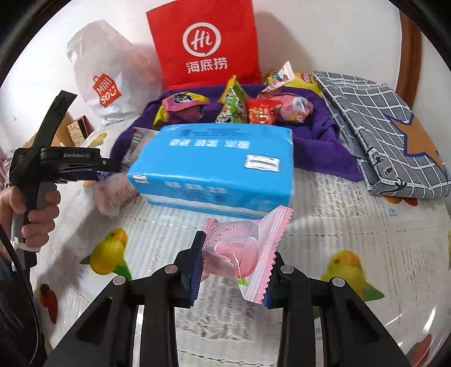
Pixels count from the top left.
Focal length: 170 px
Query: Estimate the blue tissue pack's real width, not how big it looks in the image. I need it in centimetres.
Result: 9.2
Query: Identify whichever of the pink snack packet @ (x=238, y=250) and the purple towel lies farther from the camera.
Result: purple towel
